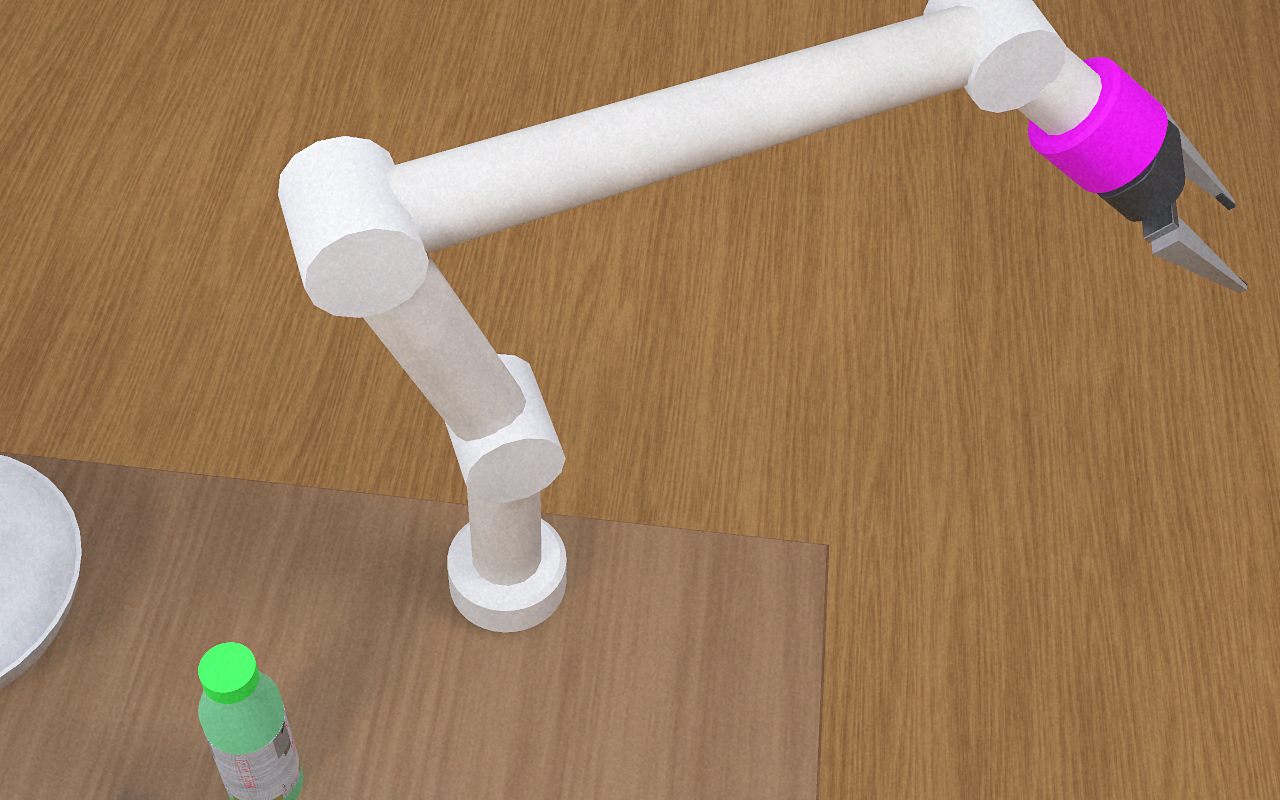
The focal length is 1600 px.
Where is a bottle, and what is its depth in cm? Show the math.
Pixel: (247, 727)
Edge pixels: (206, 736), (285, 713)
Span in the image = √((285 − 206)² + (736 − 713)²) = 82 px
Actual span ≈ 4.3 cm
Distance = focal length × actual span ÷ span in the image = 1600 × 4.3 ÷ 82 = 83.9 cm
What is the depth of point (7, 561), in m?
1.046
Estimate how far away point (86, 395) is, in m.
2.137
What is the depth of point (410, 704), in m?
1.003
